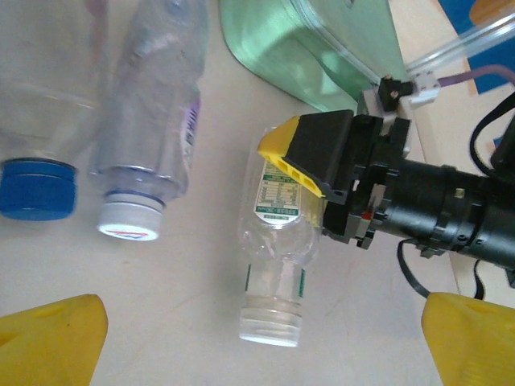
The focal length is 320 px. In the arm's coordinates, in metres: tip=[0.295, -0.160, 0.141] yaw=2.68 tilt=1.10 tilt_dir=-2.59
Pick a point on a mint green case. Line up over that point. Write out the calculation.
Mint green case: pixel (323, 50)
Going straight down, the gripper lands at: (99, 321)
Gap right in the image: about 0.132 m
Gap up in the image: about 0.241 m
Image right, in the arm's axes = (cos(yaw), sin(yaw)) = (cos(2.68), sin(2.68)) = (-0.895, 0.445)
Image up, in the arm's axes = (-sin(yaw), cos(yaw)) = (-0.445, -0.895)
Move = gap right * image right + gap up * image up = 0.132 * (-0.895, 0.445) + 0.241 * (-0.445, -0.895) = (-0.225, -0.157) m
Goal = tip + move = (0.295, -0.160) + (-0.225, -0.157) = (0.070, -0.317) m
Length of the move = sqrt((-0.225)^2 + (-0.157)^2) = 0.274 m
Lined up already (within 0.02 m)? 0.274 >= 0.02, so no
